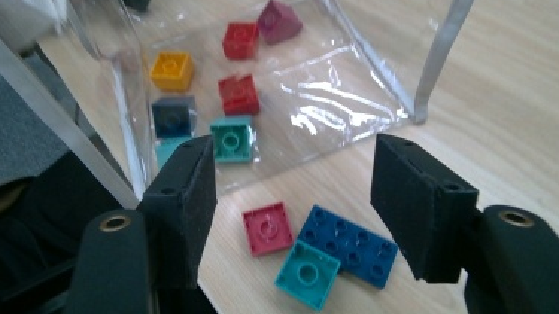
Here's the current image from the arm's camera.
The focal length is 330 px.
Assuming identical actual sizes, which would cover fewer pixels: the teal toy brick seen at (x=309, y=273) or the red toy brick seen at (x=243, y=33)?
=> The red toy brick
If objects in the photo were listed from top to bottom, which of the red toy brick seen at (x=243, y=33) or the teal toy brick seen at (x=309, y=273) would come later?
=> The teal toy brick
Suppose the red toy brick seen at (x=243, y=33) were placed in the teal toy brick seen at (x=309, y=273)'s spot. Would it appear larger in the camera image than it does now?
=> Yes
